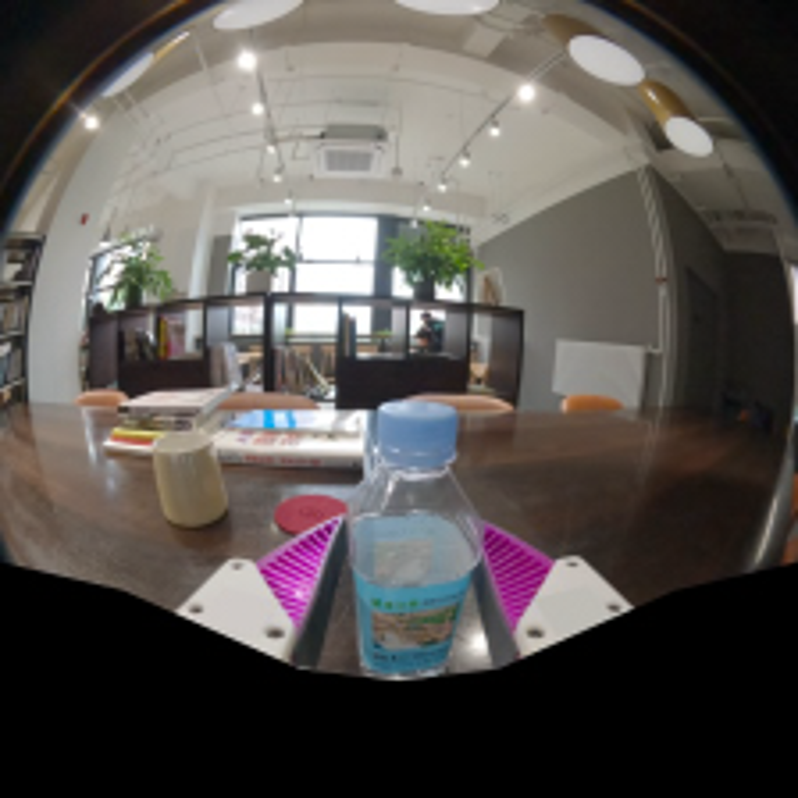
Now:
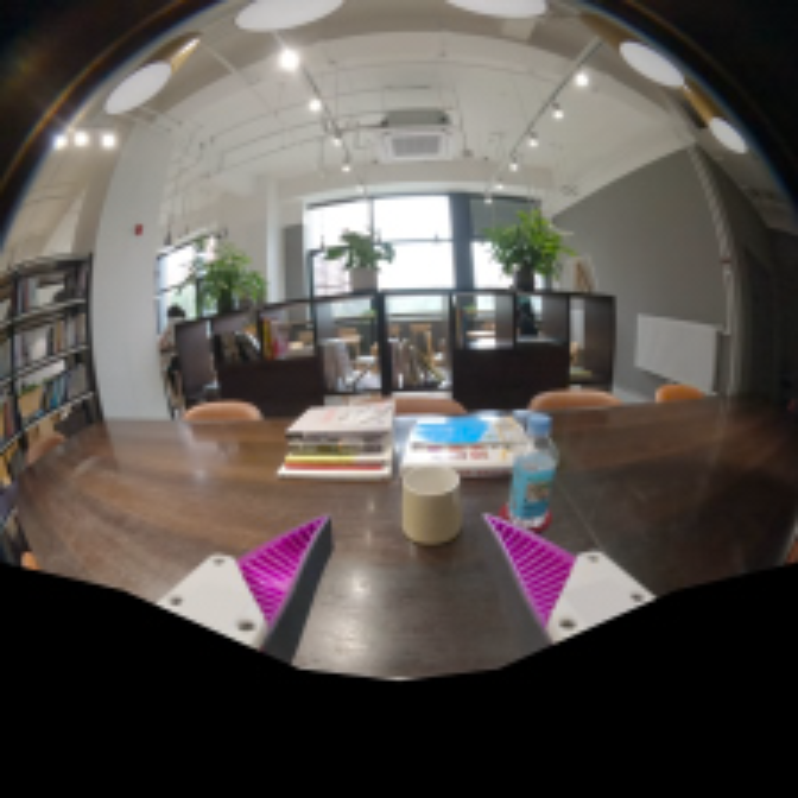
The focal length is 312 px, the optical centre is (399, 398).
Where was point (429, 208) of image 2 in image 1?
[356, 229]
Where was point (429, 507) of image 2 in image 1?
[168, 470]
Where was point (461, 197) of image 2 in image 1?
[389, 221]
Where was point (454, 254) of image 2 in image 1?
[374, 279]
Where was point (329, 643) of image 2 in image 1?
hidden
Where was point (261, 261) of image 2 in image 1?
[186, 269]
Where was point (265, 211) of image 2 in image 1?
[199, 218]
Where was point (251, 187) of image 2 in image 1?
[191, 191]
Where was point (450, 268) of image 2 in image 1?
[369, 291]
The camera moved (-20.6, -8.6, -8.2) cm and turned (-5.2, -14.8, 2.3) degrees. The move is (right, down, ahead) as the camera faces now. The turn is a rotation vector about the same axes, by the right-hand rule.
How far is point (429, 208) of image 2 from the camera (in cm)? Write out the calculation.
Same point in image 1: (356, 229)
Lens distortion: too large to triangulate
Estimated depth ≈ 554.6 cm
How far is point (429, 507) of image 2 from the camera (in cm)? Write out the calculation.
Same point in image 1: (168, 470)
Lens distortion: too large to triangulate
Estimated depth ≈ 39.4 cm
